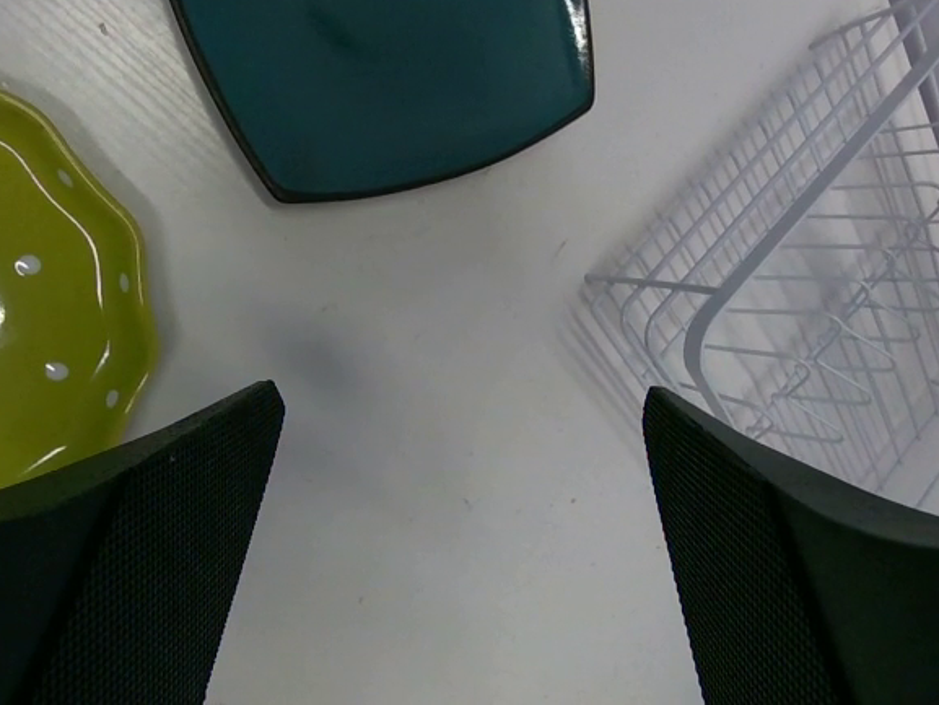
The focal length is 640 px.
(1) Does the part of the rack at (829, 298) lie within pixel columns 0 to width / 2?
Solution: no
(2) Does the part of the rack at (829, 298) fall inside the left half of the frame?
Solution: no
